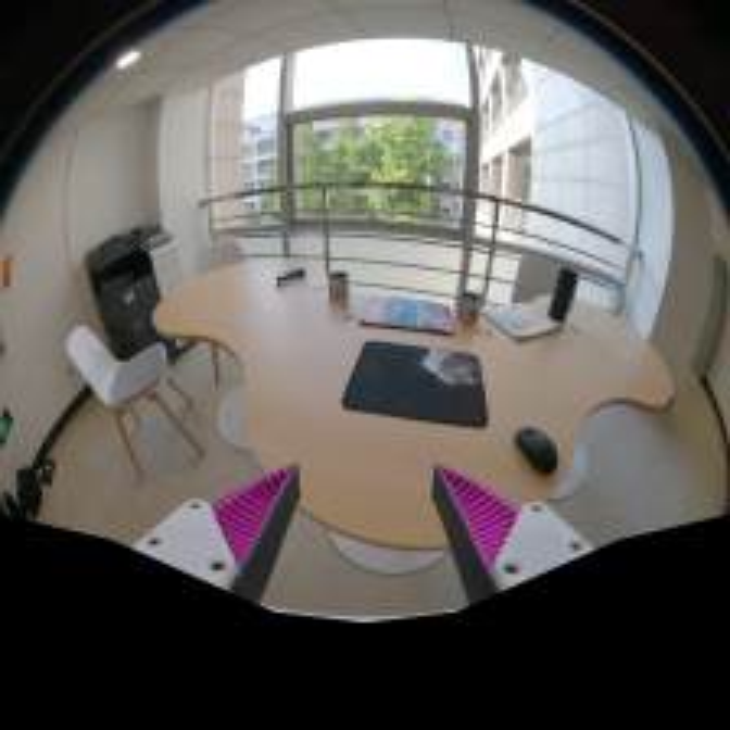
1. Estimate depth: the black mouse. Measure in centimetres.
43.0 cm
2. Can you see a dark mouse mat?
yes
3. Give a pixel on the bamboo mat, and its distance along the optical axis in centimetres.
not in this picture
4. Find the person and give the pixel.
no person visible
